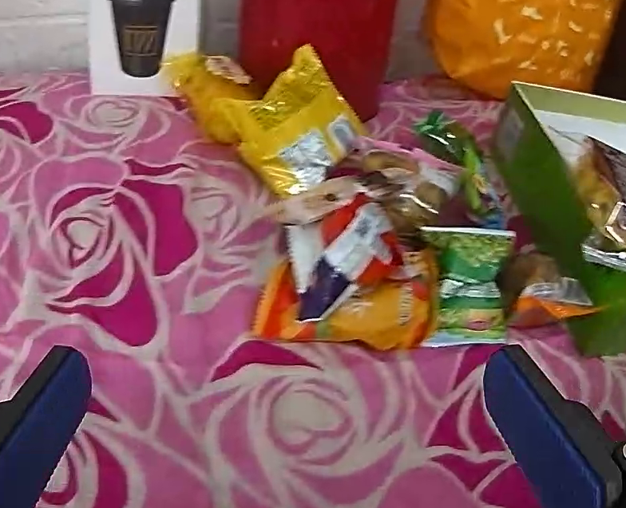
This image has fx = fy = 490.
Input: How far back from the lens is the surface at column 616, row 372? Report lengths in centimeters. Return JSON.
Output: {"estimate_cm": 26.0}
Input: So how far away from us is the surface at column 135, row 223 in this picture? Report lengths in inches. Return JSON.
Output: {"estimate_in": 11.1}
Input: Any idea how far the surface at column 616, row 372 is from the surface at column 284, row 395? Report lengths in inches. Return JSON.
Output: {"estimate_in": 8.1}
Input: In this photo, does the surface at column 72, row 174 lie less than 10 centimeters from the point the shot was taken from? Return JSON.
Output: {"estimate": false}
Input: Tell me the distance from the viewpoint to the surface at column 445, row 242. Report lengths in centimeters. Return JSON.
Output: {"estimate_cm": 26.1}
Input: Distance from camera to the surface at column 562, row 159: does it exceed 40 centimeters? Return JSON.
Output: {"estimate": false}
